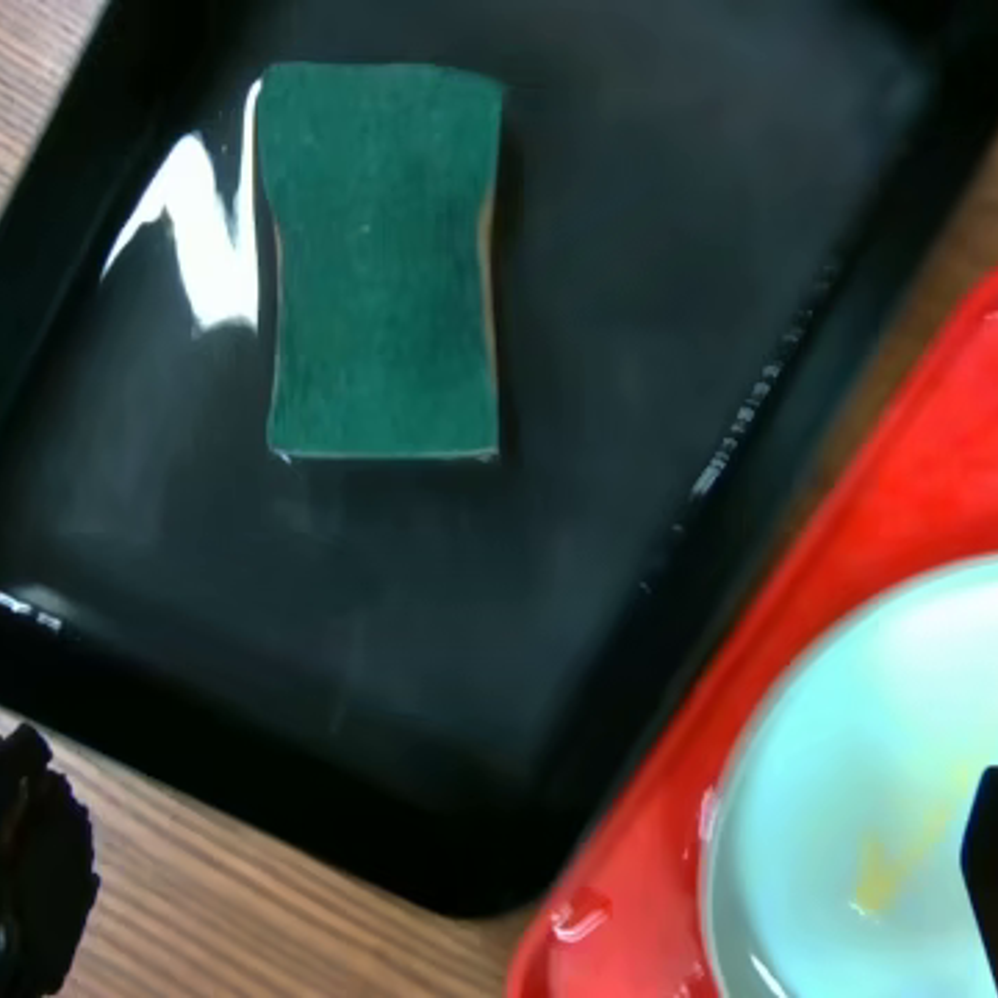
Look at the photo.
Side to side, the width of the sponge at (378,134) is about 4.8 centimetres.
Tip to tip, the sponge at (378,134) measures about 8.9 centimetres.
The camera sees the sponge at (378,134) at a depth of 20.5 centimetres.
